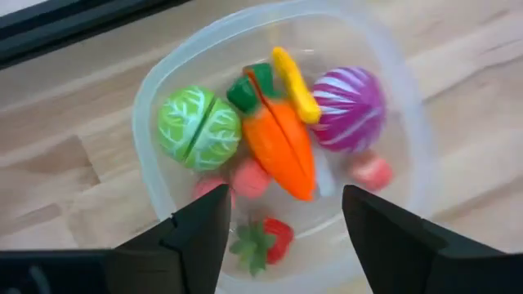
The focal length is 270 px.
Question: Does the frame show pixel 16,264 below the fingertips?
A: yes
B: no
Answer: A

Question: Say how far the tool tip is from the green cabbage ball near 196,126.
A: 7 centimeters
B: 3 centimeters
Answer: A

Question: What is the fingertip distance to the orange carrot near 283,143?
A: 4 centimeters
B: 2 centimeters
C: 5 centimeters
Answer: C

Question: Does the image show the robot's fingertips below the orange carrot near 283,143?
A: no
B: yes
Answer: B

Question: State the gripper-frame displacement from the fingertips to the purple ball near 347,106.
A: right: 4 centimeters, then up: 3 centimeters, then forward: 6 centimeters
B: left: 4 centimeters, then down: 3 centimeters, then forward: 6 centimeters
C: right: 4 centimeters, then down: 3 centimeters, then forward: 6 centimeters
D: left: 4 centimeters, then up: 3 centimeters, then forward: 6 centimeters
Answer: A

